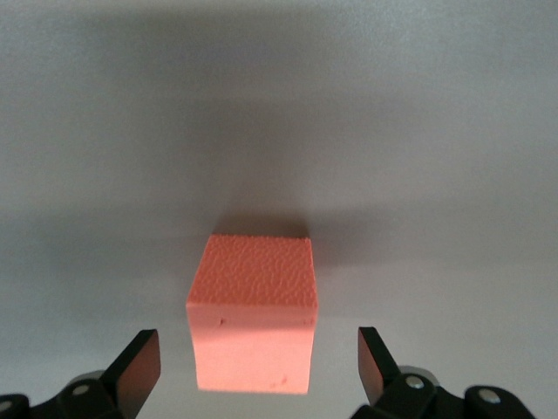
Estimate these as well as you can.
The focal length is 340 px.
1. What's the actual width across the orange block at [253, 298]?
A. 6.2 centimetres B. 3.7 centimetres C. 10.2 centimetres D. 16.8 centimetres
A
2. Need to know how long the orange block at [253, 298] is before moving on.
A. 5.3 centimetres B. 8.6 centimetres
B
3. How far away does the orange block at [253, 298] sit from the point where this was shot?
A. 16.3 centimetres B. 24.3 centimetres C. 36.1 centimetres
A
